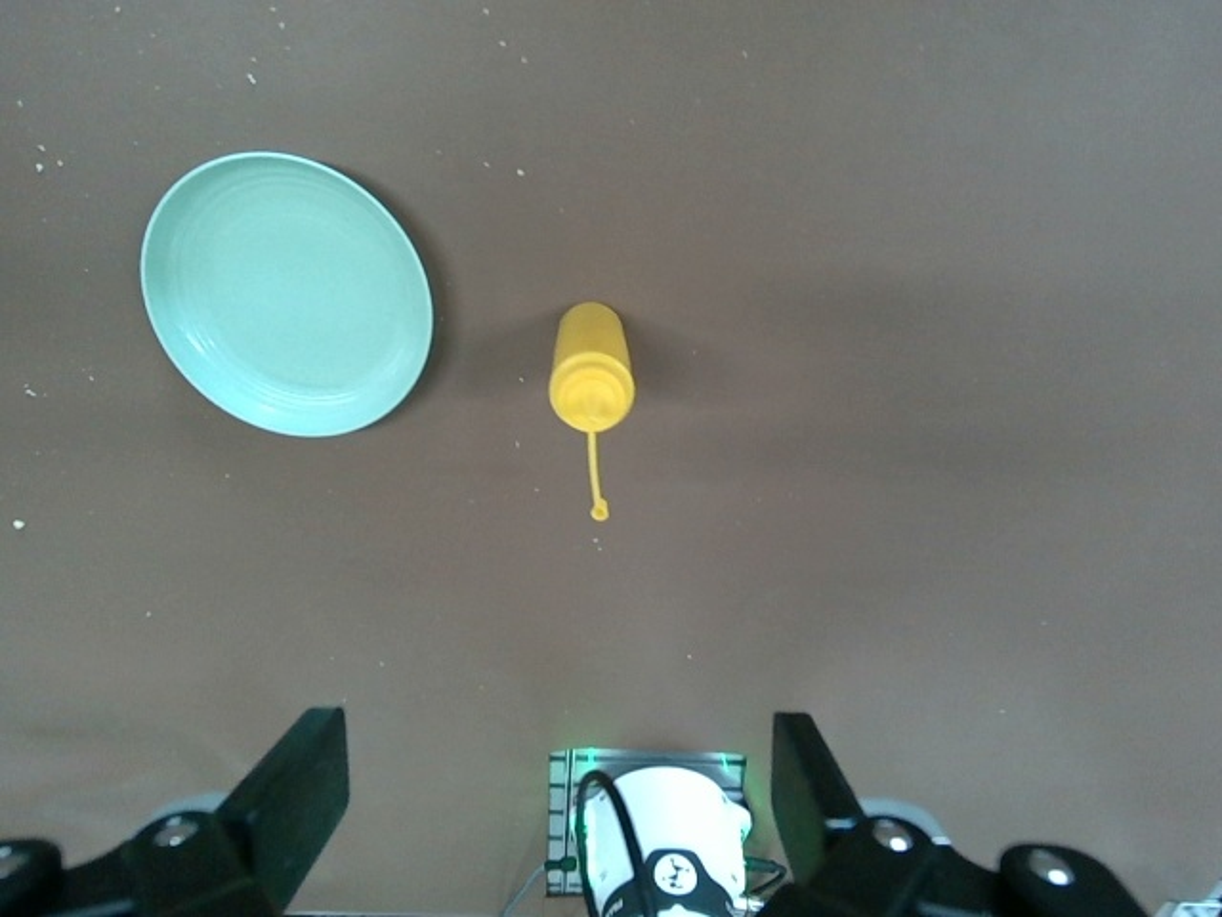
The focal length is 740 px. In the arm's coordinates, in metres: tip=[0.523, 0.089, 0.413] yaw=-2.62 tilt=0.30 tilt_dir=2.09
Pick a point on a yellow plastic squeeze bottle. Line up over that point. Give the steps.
Yellow plastic squeeze bottle: at (592, 390)
Spot straight below the gripper: (591, 372)
Error right in the picture ≈ 0.001 m
Error up in the picture ≈ -0.009 m
Picture right, in the arm's axes = (cos(yaw), sin(yaw)) = (cos(-2.62), sin(-2.62)) = (-0.867, -0.498)
Picture up, in the arm's axes = (-sin(yaw), cos(yaw)) = (0.498, -0.867)
Move = error right × picture right + error up × picture up = 0.001 × (-0.867, -0.498) + (-0.009) × (0.498, -0.867) = (-0.005, 0.007) m
Target = tip + move = (0.523, 0.089) + (-0.005, 0.007) = (0.518, 0.096) m
Distance to move = √((-0.005)² + 0.007²) = 0.009 m
Lined up already (within 0.02 m)? 0.009 < 0.02, so yes
